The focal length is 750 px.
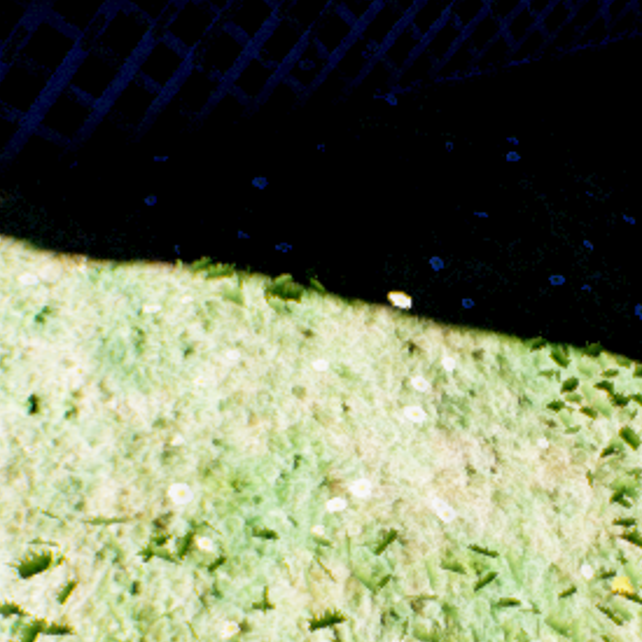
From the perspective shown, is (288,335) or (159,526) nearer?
(159,526)

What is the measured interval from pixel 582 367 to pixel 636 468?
61cm

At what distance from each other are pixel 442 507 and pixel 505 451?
0.47 m

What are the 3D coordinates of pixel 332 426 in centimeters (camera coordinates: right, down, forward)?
(5, 41, 284)

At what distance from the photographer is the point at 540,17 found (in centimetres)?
492

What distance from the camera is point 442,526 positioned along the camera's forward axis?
2.58 meters

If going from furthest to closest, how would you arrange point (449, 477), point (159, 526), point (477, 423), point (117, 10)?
point (117, 10) → point (477, 423) → point (449, 477) → point (159, 526)

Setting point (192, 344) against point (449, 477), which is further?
point (192, 344)

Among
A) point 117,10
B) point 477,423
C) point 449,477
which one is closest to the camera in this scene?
point 449,477

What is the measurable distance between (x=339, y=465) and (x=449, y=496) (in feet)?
1.37

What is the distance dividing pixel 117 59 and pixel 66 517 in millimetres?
2087

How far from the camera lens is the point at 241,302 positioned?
316cm

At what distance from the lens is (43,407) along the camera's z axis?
9.37 feet

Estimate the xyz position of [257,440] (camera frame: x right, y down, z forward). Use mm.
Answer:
(-213, 448, 2782)

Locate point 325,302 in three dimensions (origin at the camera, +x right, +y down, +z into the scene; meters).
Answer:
(0.04, -0.05, 3.33)

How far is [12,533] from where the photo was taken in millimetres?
2516

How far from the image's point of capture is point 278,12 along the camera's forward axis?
13.1ft

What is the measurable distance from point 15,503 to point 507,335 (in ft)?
6.75

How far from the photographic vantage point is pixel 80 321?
3165 millimetres

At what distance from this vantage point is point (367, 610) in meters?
2.35

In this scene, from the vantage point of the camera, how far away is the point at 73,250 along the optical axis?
11.5ft

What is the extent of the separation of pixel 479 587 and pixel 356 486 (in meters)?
0.56
